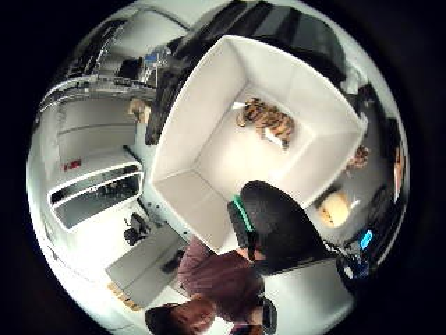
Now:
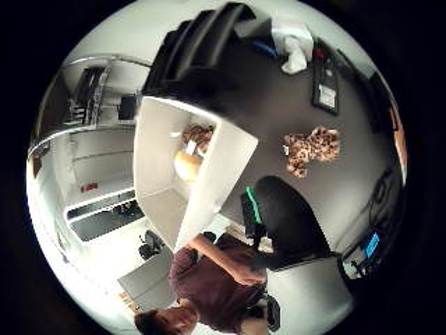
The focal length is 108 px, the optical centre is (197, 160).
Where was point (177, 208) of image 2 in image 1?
[204, 191]
